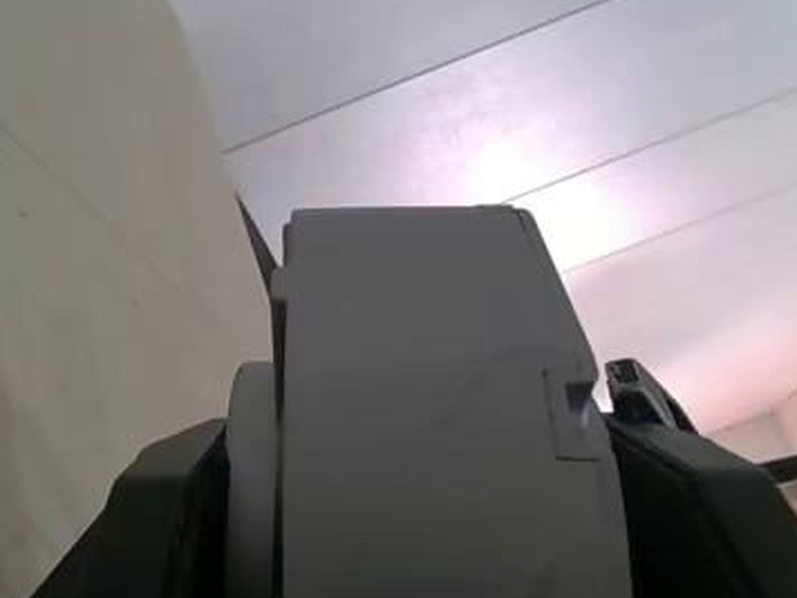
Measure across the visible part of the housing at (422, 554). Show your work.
Real size ≈ 2.9 cm
Opposite edges: (283, 554), (627, 554)
Apparent size = 627 - 283 = 344 px
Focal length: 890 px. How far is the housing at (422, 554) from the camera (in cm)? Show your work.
Depth = focal length × real size / apparent size = 890 × 2.9 / 344 = 7.5 cm
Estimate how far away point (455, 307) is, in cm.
9.1
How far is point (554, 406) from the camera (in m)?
0.082
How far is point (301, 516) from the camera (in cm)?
7.4
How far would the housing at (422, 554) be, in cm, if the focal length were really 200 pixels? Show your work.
Depth = focal length × real size / apparent size = 200 × 2.9 / 344 = 1.7 cm
